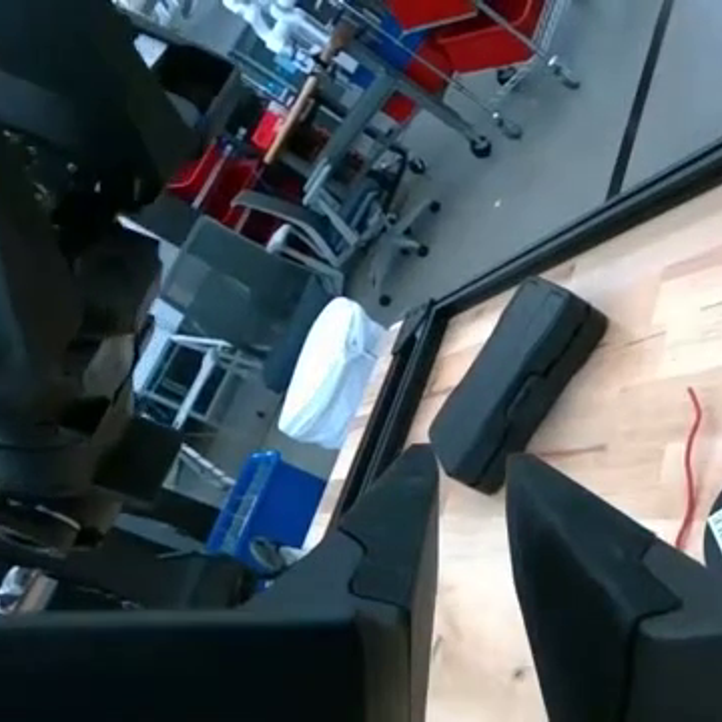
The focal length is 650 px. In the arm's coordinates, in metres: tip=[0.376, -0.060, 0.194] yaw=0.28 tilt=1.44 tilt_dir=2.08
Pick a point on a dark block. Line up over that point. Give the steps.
Dark block: at (516, 382)
Where the gripper would land: right of the image
Offset right in the image ≈ -0.139 m
Offset up in the image ≈ 0.288 m
Image right, in the arm's axes = (cos(yaw), sin(yaw)) = (cos(0.28), sin(0.28)) = (0.961, 0.276)
Image up, in the arm's axes = (-sin(yaw), cos(yaw)) = (-0.276, 0.961)
Move = offset right × image right + offset up × image up = -0.139 × (0.961, 0.276) + 0.288 × (-0.276, 0.961) = (-0.213, 0.238) m
Goal = tip + move = (0.376, -0.060) + (-0.213, 0.238) = (0.163, 0.178) m
Length of the move = √((-0.213)² + 0.238²) = 0.319 m
Lined up already (within 0.02 m)? 0.319 ≥ 0.02, so no
